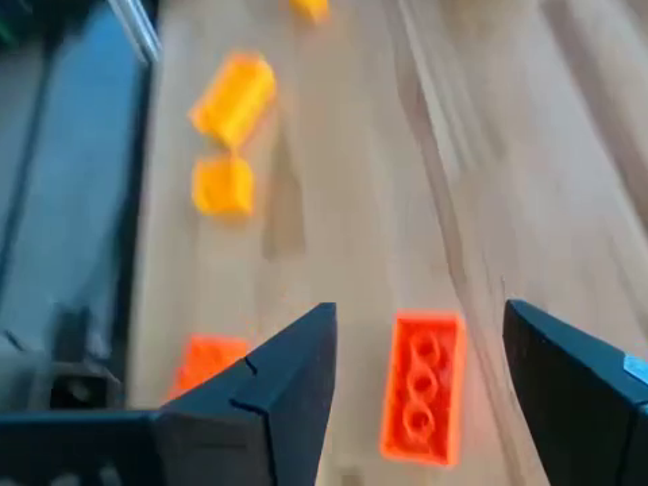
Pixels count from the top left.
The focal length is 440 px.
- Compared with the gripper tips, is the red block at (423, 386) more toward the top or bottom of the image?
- bottom
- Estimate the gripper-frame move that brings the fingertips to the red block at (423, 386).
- 0.008 m right, 0.076 m down and 0.070 m forward
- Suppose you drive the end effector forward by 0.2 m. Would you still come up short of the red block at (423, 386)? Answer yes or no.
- no
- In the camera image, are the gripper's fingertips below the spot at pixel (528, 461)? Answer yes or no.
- no
